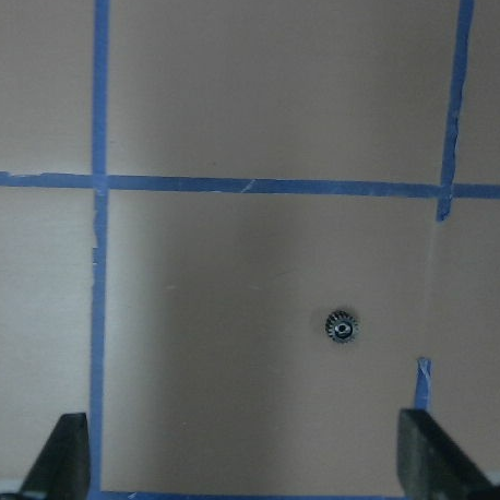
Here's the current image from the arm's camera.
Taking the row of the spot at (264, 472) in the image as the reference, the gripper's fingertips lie above it.
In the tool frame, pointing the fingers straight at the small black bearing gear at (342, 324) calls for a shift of 89 millimetres right and 28 millimetres down.
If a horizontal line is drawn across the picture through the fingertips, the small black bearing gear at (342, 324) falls above it.
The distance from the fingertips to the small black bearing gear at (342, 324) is 227 millimetres.
